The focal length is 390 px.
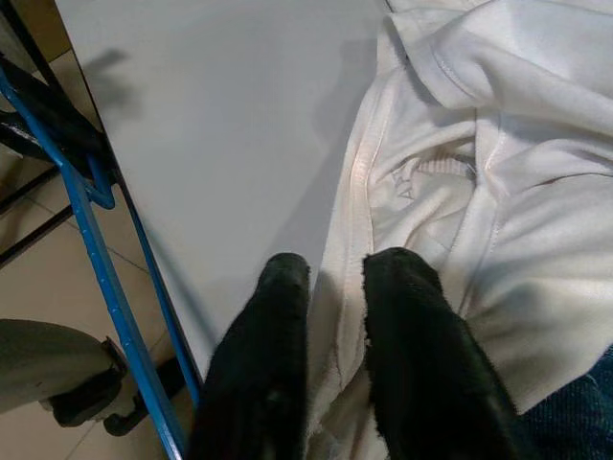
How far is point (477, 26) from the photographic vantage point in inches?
6.29

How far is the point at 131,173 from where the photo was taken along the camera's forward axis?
19.9 centimetres

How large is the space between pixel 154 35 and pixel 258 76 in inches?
3.17

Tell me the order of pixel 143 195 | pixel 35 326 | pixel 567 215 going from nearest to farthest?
pixel 567 215
pixel 143 195
pixel 35 326

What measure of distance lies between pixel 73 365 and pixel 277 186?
1.307 ft

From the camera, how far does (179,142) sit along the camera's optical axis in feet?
0.689

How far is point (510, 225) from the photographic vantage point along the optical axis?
134mm

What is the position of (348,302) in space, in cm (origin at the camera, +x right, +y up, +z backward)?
(1.5, -2.7, -13.6)

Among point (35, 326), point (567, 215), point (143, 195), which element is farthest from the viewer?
point (35, 326)

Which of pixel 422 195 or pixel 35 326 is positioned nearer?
pixel 422 195

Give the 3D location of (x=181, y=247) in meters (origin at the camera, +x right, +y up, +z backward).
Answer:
(-0.057, -0.011, -0.178)

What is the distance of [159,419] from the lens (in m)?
0.117

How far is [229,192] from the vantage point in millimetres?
193

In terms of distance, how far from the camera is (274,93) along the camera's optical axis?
0.228m

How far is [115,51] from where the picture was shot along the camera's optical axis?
0.811ft

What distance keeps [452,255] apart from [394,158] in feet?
0.207

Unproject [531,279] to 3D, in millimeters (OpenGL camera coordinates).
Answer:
(67, -16, -114)

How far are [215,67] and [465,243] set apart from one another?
0.185 m

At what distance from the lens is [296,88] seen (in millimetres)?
229

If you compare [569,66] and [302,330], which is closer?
[302,330]

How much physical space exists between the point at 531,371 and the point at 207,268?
126mm

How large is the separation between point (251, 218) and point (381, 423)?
12.8 centimetres

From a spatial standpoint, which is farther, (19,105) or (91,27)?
(91,27)
